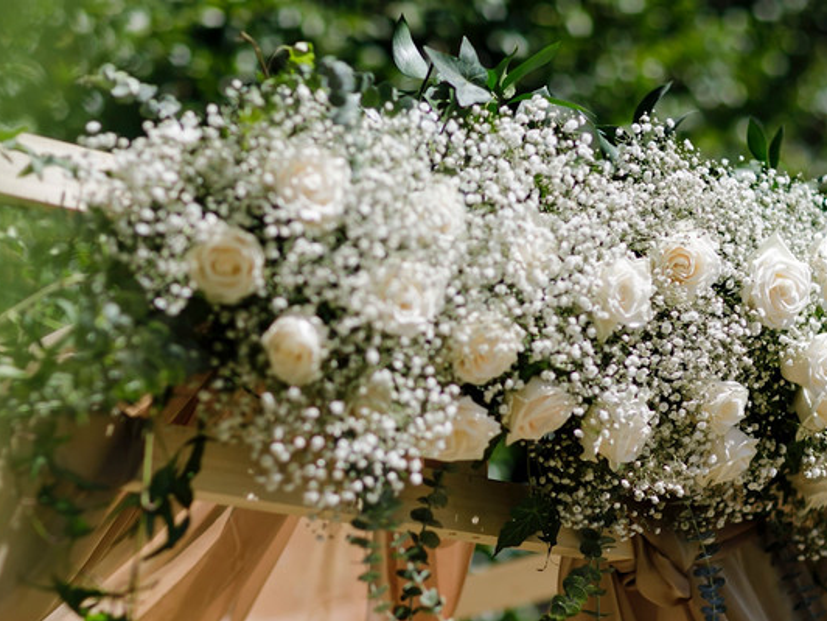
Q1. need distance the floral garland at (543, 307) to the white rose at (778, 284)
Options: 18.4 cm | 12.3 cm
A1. 18.4 cm

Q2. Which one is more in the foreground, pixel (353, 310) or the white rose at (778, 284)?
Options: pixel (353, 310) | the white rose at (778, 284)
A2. pixel (353, 310)

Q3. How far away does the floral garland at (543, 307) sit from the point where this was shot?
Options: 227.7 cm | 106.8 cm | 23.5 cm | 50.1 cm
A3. 106.8 cm

